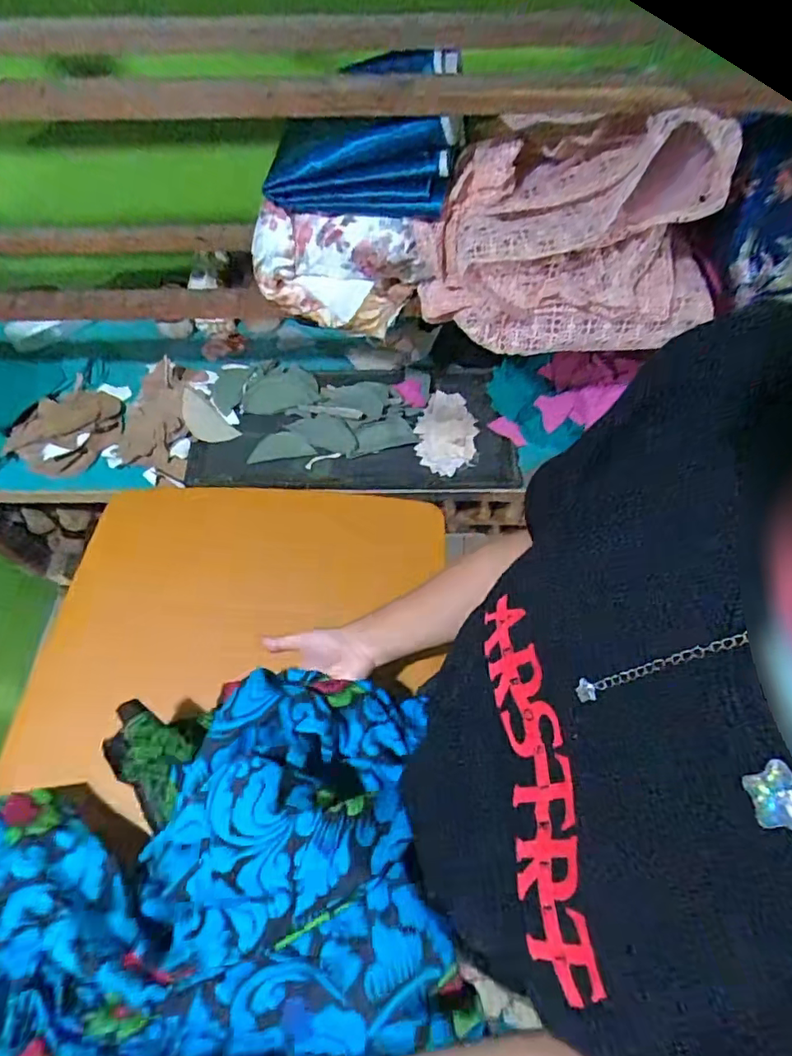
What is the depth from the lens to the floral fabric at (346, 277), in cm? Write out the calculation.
Opposite edges: (250, 248), (436, 272)
Real size across the line of sight ≈ 22.7 cm
Size in the image = √((436 - 250)² + (272 - 248)²) = 188 px
Focal length ≈ 550 px
Depth = focal length × real size / size in the image = 550 × 22.7 / 188 = 66.4 cm
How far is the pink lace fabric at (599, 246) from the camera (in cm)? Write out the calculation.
Opposite edges: (417, 295), (712, 297)
Real size across the line of sight ≈ 32.4 cm
Size in the image = √((712 - 417)² + (297 - 295)²) = 295 px
Depth = focal length × real size / size in the image = 550 × 32.4 / 295 = 60.4 cm
